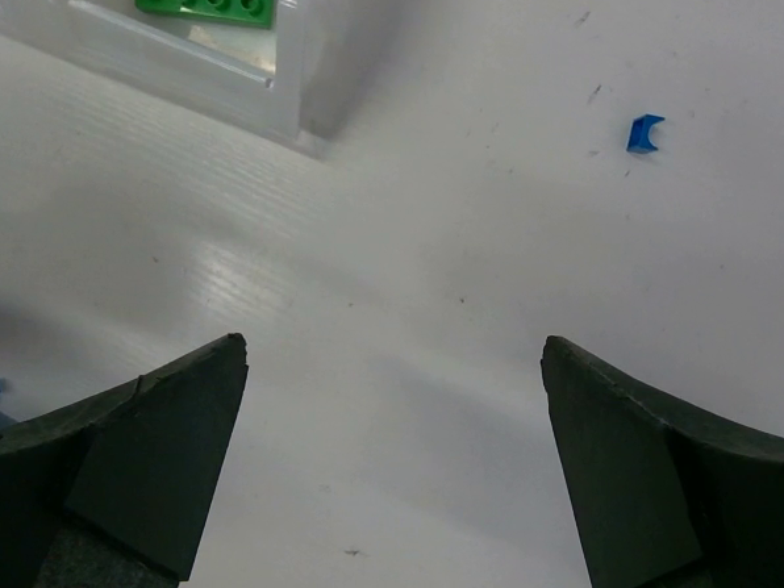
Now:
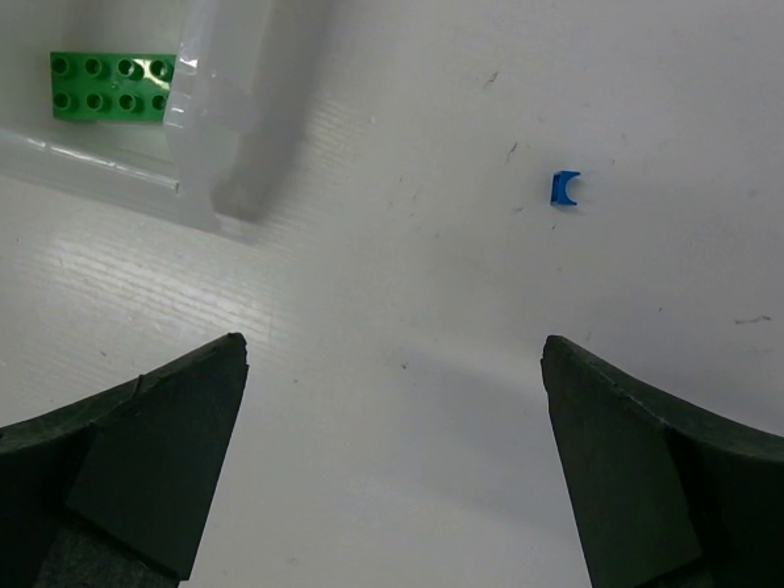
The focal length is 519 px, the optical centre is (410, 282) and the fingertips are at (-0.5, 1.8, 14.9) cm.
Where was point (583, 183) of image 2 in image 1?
[662, 133]
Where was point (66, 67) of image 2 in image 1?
out of view
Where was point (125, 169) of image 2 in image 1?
[216, 59]
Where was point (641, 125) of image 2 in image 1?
[725, 80]
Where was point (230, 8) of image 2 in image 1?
out of view
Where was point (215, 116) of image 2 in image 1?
[326, 3]
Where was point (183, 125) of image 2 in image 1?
[298, 4]
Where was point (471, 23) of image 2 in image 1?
out of view
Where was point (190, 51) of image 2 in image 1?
out of view
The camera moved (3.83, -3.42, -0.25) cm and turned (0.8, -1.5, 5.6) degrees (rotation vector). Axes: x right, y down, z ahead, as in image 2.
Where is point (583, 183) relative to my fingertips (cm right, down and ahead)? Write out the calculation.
Match in image 1: (662, 133)
Lens distortion: small
Without the rotation = (662, 133) rotated by (-0.8, 1.5, -5.6) degrees = (662, 114)
Shift in x = 662 - 583 = 79 px
Pixels from centre = 662 - 410 = 252 px
Depth = (focal length * move right - pixels from centre * move ahead) / shift = (519 * 3.83 - 252 * (-0.25)) / 79 = (1987.77 - (-63)) / 79 = 2050.77 / 79 = 26.0 cm
Right of the camera = (x - centre x) * depth / focal length = (583 - 410) * 26.0 / 519 = 8.7 cm
Down from the camera = (y - centre y) * depth / focal length = (183 - 282) * 26.0 / 519 = -5.0 cm
From the fingertips = (right, down, depth) - fingertips = (8.7, -5.0, 26.0) - (-0.5, 1.8, 14.9) = (9.2, -6.8, 11.1) cm
Would closing now pinch that exact spot? no
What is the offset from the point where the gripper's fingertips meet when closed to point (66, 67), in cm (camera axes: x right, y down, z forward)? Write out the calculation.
Match in image 1: out of view, so can't triangulate
Depth by eye: about 24.8 cm
Right of the camera: about -16.7 cm
Down from the camera: about -10.4 cm
From the fingertips = (right, down, depth) - fingertips = (-16.7, -10.4, 24.8) - (-0.5, 1.8, 14.9) = (-16.2, -12.2, 9.9) cm
Would closing now pinch that exact spot? no
